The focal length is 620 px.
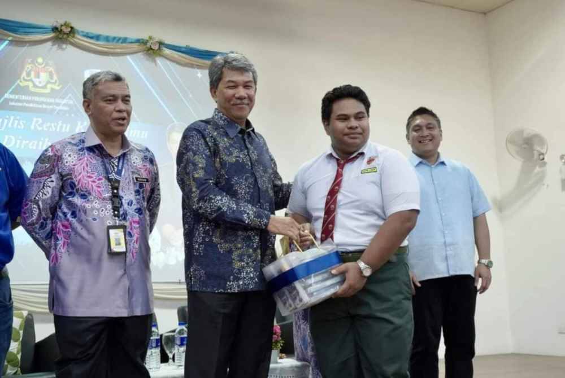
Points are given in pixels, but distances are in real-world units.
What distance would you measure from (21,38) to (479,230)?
3.93m

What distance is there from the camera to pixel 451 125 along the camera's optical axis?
23.8ft

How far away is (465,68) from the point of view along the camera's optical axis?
744 centimetres

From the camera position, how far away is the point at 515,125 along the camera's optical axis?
7.18 metres

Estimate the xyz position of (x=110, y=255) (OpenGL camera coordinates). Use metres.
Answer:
(-0.59, -0.23, -2.12)

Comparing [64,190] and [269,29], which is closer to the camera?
[64,190]

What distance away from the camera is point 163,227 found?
5.50 m

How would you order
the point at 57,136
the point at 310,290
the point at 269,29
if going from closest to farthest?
the point at 310,290, the point at 57,136, the point at 269,29

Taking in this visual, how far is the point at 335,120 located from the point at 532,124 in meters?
5.28

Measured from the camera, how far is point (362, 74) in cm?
682

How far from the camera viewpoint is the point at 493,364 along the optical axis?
598 cm

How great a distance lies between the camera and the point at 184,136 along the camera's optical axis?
2.17 metres

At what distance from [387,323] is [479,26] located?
21.0 feet

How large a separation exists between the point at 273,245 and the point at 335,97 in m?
0.61

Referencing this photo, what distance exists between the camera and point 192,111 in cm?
583

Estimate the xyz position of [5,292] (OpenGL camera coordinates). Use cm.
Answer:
(-95, -36, -213)

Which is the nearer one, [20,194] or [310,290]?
[310,290]

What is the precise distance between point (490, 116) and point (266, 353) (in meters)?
6.11

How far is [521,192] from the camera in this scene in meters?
7.02

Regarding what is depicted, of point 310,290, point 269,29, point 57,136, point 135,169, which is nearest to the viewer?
point 310,290

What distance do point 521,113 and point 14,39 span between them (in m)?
5.32

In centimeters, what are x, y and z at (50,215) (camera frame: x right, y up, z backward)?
(-81, -9, -217)
